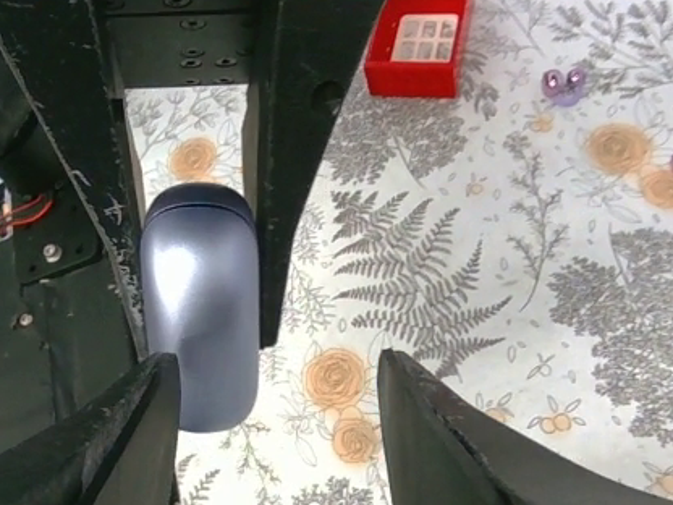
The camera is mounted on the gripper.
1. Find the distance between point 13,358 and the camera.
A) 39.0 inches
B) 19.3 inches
B) 19.3 inches
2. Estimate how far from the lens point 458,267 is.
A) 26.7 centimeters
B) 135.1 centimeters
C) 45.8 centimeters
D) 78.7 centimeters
C) 45.8 centimeters
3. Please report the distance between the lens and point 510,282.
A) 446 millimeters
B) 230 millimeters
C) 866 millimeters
A) 446 millimeters
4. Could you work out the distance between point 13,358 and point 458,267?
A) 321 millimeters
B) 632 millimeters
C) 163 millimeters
A) 321 millimeters
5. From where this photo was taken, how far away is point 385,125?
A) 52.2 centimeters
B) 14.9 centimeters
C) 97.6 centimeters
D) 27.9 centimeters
A) 52.2 centimeters
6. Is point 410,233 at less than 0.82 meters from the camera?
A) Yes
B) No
A) Yes
